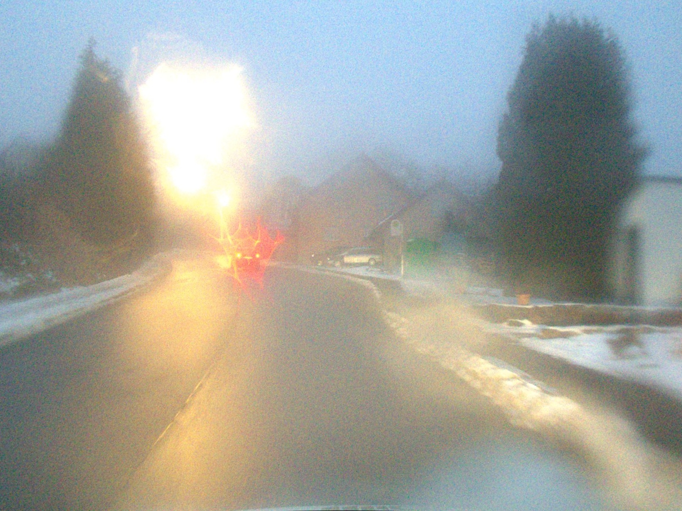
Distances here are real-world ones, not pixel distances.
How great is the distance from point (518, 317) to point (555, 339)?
96.5 inches

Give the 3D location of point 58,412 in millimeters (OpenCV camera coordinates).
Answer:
(-2713, 1439, 6613)

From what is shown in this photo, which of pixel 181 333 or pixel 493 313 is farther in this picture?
pixel 493 313

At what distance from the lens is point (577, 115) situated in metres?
21.4

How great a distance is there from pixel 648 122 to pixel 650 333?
12232mm

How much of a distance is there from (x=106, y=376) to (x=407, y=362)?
4037 mm

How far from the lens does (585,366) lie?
9.49 metres

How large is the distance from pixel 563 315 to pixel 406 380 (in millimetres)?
6283

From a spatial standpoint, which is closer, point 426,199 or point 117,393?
point 117,393

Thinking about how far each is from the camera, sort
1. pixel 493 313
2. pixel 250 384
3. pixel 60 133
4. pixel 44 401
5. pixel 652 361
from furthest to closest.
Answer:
pixel 60 133 → pixel 493 313 → pixel 652 361 → pixel 250 384 → pixel 44 401

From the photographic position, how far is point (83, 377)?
8.37 metres

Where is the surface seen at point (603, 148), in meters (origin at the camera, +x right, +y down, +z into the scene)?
(8.07, -3.12, 21.16)

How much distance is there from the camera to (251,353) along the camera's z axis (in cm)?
1045

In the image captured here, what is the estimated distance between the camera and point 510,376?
8.02 meters

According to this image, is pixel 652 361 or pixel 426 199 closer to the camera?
pixel 652 361

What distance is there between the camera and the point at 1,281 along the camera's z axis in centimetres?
1752

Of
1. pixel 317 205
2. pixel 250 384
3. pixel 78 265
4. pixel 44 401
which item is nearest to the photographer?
pixel 44 401

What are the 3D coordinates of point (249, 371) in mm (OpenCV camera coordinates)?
(-1185, 1441, 8919)

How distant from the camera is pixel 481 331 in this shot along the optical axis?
13.4 meters

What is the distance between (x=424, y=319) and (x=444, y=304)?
3.87 meters

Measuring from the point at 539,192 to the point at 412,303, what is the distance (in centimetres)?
574

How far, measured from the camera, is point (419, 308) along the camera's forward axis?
59.3ft

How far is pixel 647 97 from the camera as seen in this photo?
72.2 feet
